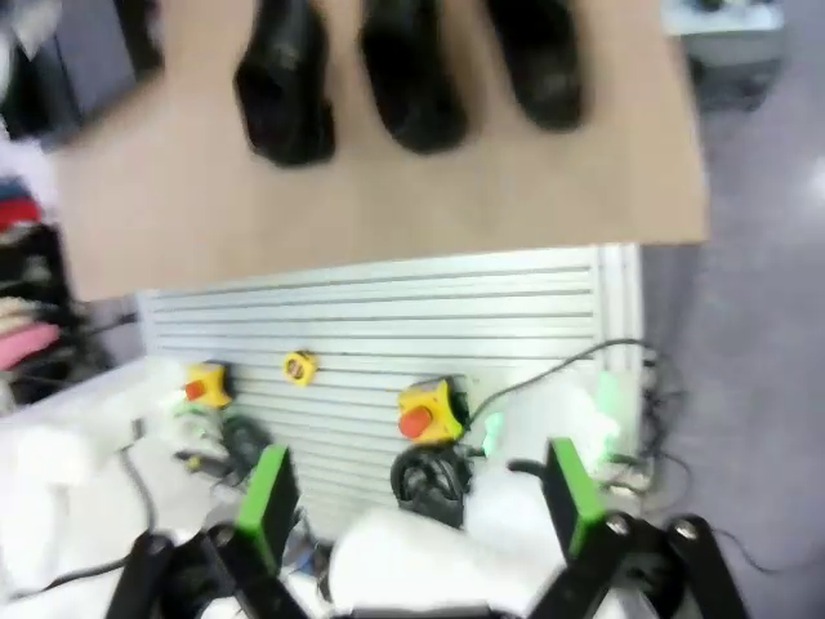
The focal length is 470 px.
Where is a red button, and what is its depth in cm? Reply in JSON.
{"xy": [414, 422], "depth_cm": 62.5}
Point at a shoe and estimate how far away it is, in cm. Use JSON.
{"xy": [279, 76], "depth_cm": 42.6}
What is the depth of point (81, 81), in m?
0.600
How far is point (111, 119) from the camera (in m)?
0.692
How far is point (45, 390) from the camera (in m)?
2.636
